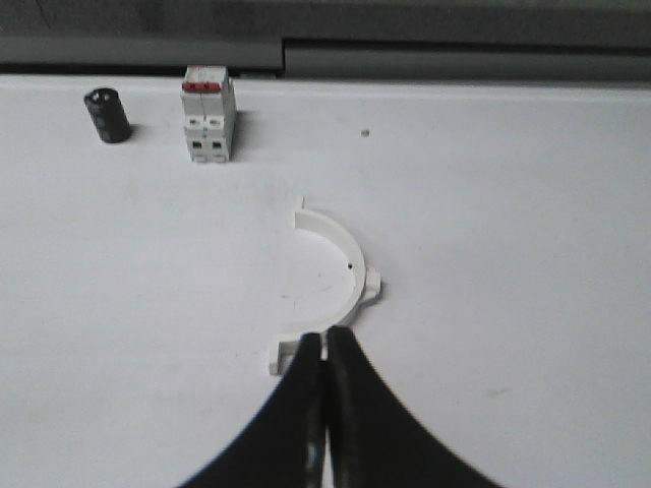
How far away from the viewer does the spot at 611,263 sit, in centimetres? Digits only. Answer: 40.8
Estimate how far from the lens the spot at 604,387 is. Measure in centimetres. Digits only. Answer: 34.1
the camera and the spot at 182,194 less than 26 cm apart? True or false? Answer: False
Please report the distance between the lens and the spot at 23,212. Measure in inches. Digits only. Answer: 16.7
